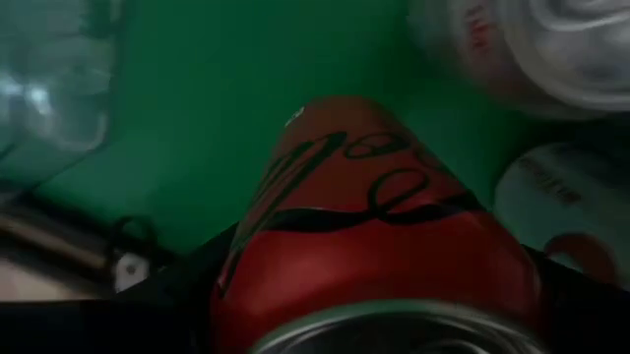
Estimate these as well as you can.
Q: tell me up or down in the wrist image to point at the red Coca-Cola can at (363, 226)
A: Up.
Q: Where along the depth axis is the red Coca-Cola can at (363, 226), counting from the camera?
A: 59 mm.
